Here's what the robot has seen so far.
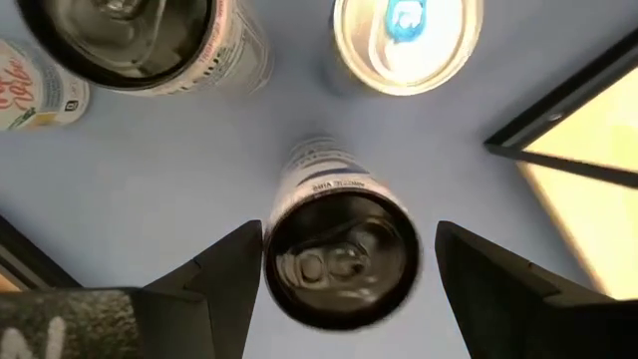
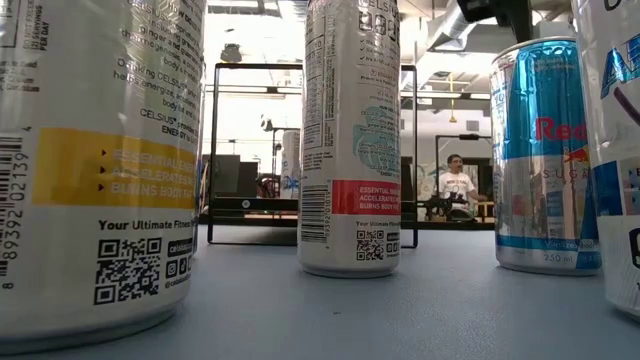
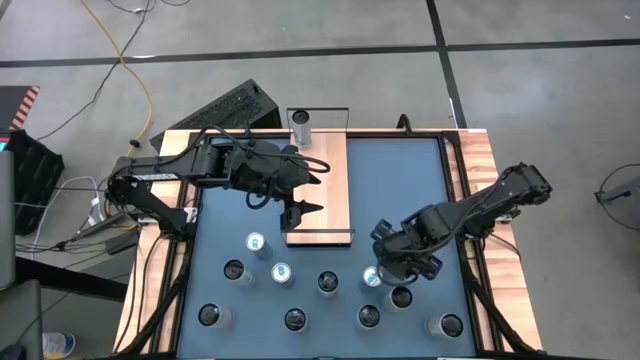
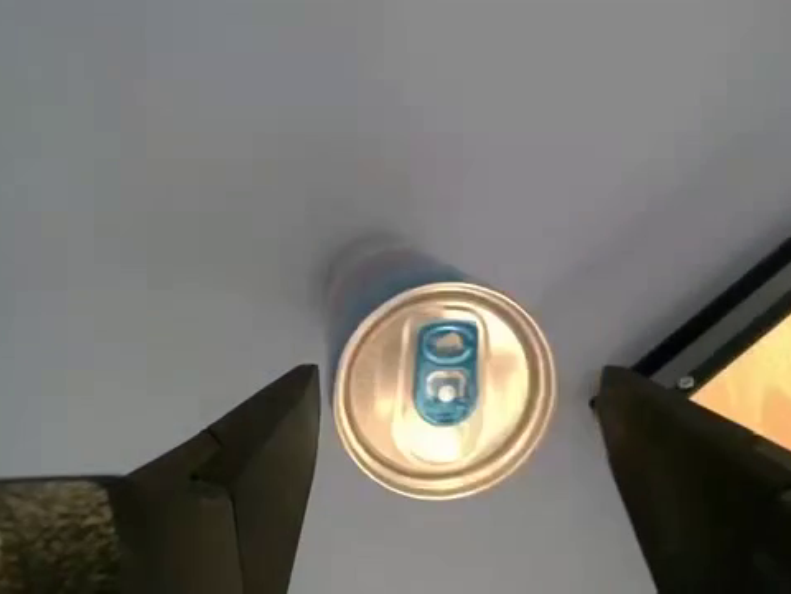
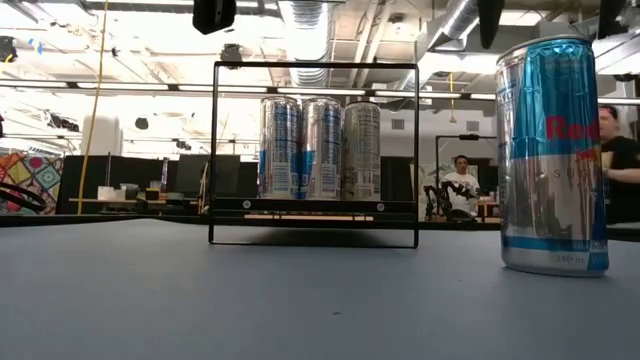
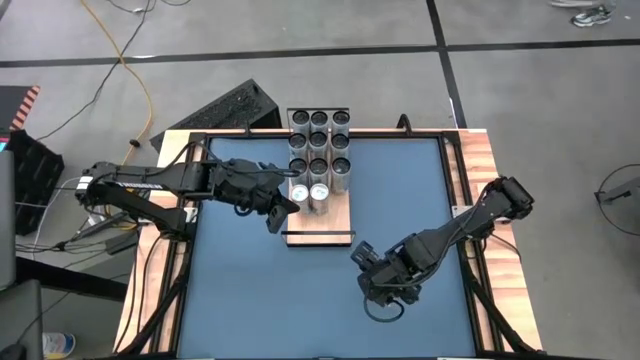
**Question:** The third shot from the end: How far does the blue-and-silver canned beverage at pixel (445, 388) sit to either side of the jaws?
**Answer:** 3 mm left

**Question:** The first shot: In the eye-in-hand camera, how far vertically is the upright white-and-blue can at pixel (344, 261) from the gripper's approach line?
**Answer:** 8 mm down

